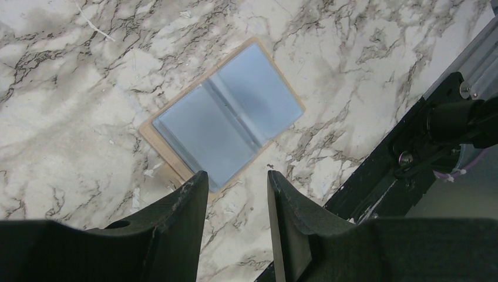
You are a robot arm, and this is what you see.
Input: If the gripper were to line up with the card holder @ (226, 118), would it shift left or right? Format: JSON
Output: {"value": "left"}
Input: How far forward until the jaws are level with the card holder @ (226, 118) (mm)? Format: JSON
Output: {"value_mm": 106}
